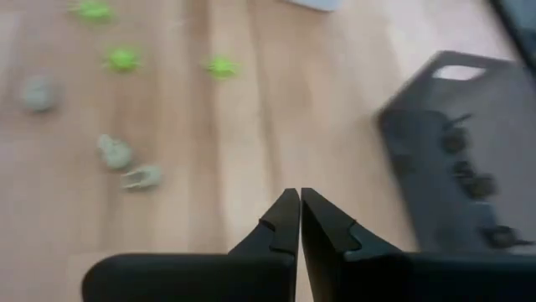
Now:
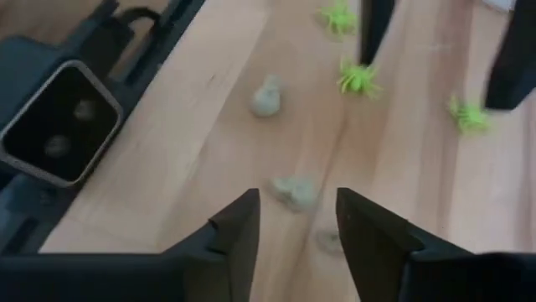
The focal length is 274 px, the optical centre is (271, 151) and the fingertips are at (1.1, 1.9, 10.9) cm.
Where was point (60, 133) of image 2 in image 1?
out of view
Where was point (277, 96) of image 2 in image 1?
[48, 90]
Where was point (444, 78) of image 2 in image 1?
[194, 44]
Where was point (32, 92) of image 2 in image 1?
out of view
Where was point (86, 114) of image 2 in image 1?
out of view
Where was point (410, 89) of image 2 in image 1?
[170, 58]
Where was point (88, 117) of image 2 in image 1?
out of view
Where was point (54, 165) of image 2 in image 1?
out of view
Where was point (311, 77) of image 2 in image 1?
[78, 67]
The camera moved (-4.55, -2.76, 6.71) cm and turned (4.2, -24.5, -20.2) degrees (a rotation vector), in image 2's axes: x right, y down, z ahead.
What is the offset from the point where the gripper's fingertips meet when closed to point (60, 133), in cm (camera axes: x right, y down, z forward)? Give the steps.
In image 1: out of view, so can't triangulate
Estimated depth ≈ 10.7 cm
Right of the camera = (x - centre x) · depth / focal length = (60 - 271) · 10.7 / 274 = -8.2 cm
Down from the camera = (y - centre y) · depth / focal length = (133 - 151) · 10.7 / 274 = -0.7 cm
From the fingertips = (right, down, depth) - fingertips = (-8.2, -0.7, 10.7) - (1.1, 1.9, 10.9) = (-9.3, -2.6, -0.2) cm
Would the fingertips close on that exact spot? no
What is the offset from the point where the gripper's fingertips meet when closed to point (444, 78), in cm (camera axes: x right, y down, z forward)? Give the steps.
In image 1: (194, 44)
Lens distortion: small
Corrected for the turn = (194, 44) rotated by (-4.2, 24.5, 20.2) degrees = (349, 67)
Disparity in x = 349 - 444 = -95 px
Pixels from centre = 349 - 271 = 78 px
Depth = (focal length · move right - pixels from centre · move ahead) / disparity = (274 · (-4.55) - 78 · 6.71) / (-95) = (-1246.7 - 523.38) / (-95) = -1770.08 / (-95) = 18.6 cm
Right of the camera ≈ 11.9 cm
Down from the camera ≈ -5.0 cm
From the fingertips = (right, down, depth) - fingertips = (11.9, -5.0, 18.6) - (1.1, 1.9, 10.9) = (10.8, -6.9, 7.7) cm
Would the fingertips close on that exact spot? no
